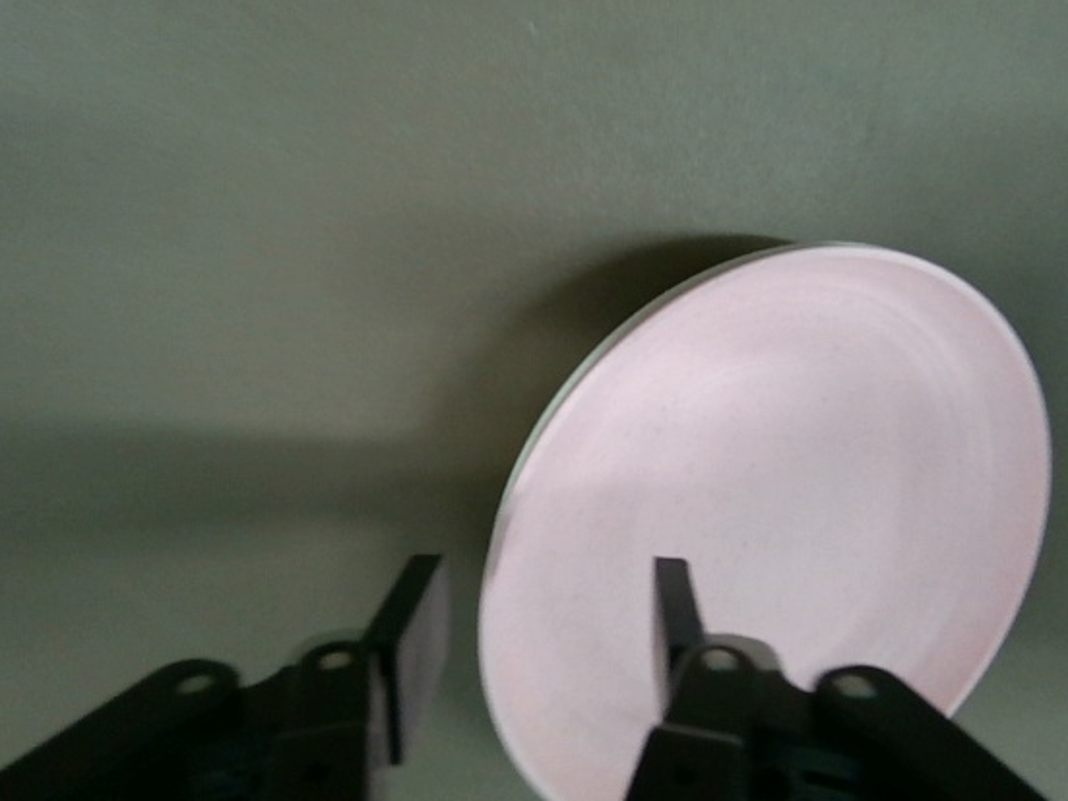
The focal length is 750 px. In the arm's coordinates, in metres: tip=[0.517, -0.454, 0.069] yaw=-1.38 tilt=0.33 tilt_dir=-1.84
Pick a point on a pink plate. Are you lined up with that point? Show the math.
Pink plate: at (813, 423)
Spot straight below the gripper: (514, 552)
Offset right in the image ≈ 0.100 m
Offset up in the image ≈ 0.017 m
Image right, in the arm's axes = (cos(yaw), sin(yaw)) = (cos(-1.38), sin(-1.38)) = (0.190, -0.982)
Image up, in the arm's axes = (-sin(yaw), cos(yaw)) = (0.982, 0.190)
Move = offset right * image right + offset up * image up = 0.100 * (0.190, -0.982) + 0.017 * (0.982, 0.190) = (0.036, -0.095) m
Goal = tip + move = (0.517, -0.454) + (0.036, -0.095) = (0.553, -0.549) m
Distance to move = sqrt(0.036^2 + (-0.095)^2) = 0.102 m
Lined up (within 0.02 m)? 0.102 >= 0.02, so no
